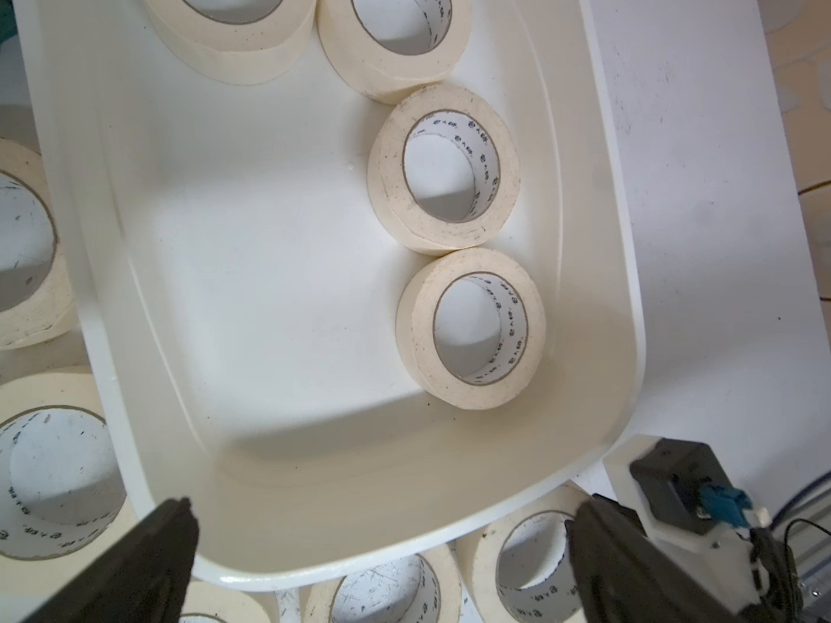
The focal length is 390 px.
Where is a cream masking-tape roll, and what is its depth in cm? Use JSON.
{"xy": [443, 114], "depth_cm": 30.0}
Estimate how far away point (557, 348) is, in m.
0.331
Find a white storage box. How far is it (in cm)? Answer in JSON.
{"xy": [240, 271], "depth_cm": 28.4}
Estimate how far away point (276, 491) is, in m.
0.269
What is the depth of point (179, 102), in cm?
27.8
